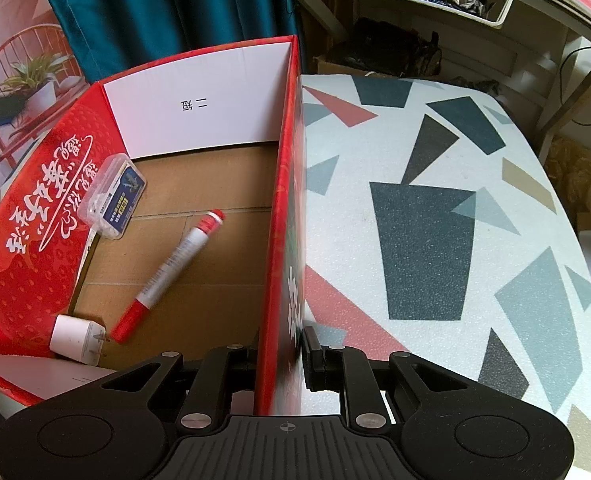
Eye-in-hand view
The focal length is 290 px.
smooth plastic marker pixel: x=171, y=271
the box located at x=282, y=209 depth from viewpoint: 10.3 cm
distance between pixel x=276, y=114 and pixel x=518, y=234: 28.5 cm
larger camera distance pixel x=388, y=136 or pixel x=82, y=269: pixel x=388, y=136
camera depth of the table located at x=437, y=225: 25.9 cm
